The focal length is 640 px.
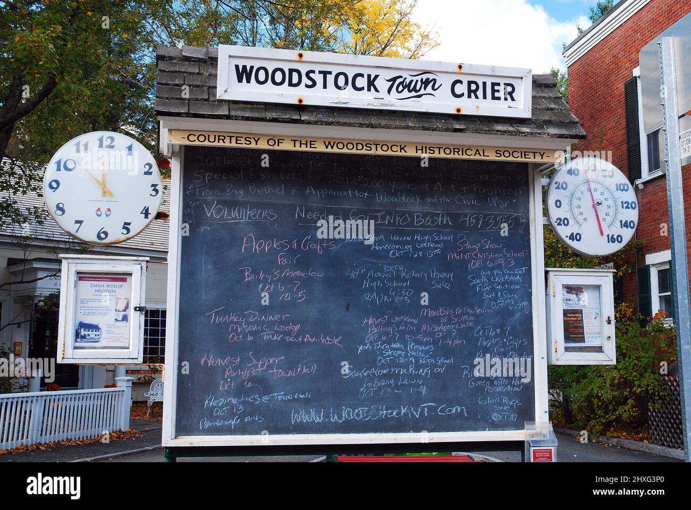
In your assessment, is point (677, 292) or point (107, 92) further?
point (107, 92)

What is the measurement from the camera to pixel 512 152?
19.0 feet

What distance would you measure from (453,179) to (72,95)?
808 cm

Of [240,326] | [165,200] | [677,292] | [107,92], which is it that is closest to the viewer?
[677,292]

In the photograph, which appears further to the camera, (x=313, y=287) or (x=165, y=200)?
(x=165, y=200)

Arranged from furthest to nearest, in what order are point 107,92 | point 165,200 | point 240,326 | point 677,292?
point 165,200
point 107,92
point 240,326
point 677,292

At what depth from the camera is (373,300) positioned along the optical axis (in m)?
5.77

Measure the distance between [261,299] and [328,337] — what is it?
0.68 meters

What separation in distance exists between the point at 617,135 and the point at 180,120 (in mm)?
11945

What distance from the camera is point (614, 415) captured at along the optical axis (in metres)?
12.0

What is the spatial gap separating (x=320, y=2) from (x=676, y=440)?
43.7 ft

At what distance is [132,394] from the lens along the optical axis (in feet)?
61.5

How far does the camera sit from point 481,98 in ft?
18.7

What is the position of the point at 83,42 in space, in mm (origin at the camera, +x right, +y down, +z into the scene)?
(-4871, -3952, 11859)

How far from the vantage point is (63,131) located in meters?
12.4

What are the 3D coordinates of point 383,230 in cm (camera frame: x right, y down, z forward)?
(35, -23, 587)

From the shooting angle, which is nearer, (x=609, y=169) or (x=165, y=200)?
(x=609, y=169)

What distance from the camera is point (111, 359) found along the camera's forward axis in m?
5.40

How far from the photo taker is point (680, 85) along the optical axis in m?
4.74

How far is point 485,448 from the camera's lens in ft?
19.1

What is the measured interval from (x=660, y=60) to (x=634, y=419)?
30.1ft

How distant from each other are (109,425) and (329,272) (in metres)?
9.78

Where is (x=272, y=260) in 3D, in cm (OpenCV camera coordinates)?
(-64, 5, 564)
